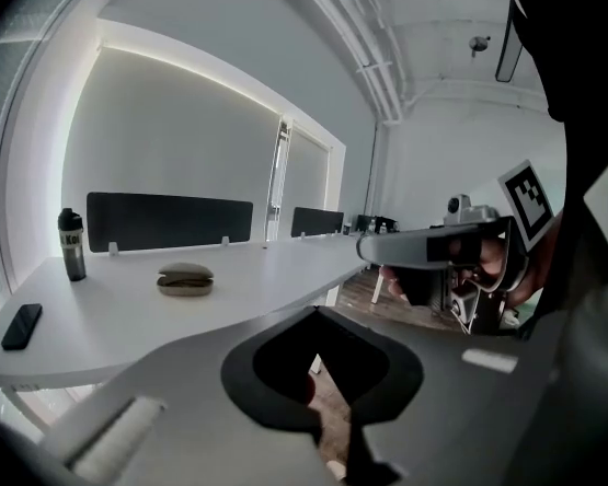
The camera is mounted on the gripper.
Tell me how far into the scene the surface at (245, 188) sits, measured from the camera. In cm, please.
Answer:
113.4 centimetres from the camera.
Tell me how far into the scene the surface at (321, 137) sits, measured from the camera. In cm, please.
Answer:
160.8 centimetres from the camera.
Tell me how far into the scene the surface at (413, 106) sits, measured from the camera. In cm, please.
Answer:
238.8 centimetres from the camera.
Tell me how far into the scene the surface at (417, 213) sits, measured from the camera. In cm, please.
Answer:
270.7 centimetres from the camera.
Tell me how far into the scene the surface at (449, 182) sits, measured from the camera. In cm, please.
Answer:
227.5 centimetres from the camera.
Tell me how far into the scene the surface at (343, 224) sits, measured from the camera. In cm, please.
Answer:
201.7 centimetres from the camera.
